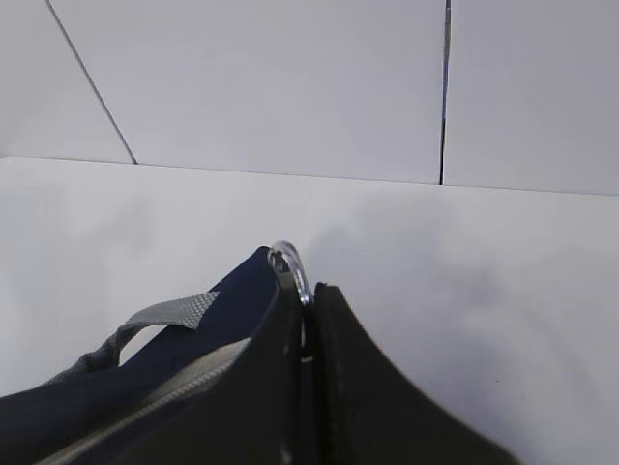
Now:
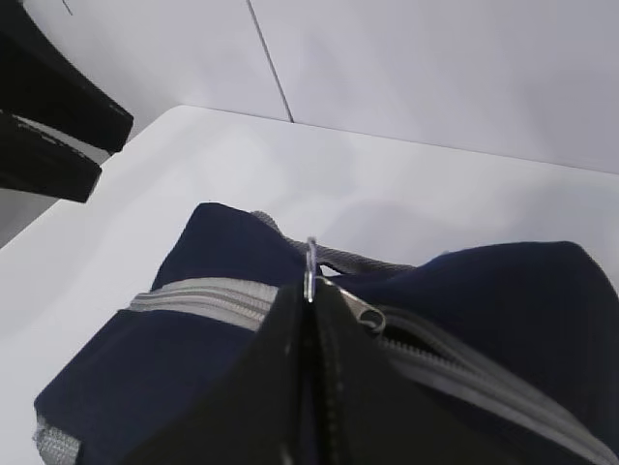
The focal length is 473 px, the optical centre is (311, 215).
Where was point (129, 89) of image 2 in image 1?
out of view
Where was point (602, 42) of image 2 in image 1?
[371, 84]
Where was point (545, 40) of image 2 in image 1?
[330, 85]
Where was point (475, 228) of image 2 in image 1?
[305, 247]
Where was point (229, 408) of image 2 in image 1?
on the gripper
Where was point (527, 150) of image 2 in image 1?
[336, 175]
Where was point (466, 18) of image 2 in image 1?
[266, 70]
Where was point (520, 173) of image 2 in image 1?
[334, 195]
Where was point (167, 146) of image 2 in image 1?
out of view
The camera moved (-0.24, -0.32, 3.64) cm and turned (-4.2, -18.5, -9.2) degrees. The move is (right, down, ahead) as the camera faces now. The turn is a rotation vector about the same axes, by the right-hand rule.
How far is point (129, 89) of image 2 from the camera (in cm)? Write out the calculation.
Same point in image 1: out of view, so can't triangulate
Depth by eye ≈ 88.9 cm
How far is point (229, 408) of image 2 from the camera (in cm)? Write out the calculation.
Same point in image 1: it moves with the camera, so can't triangulate
Depth by eye ≈ 6.9 cm
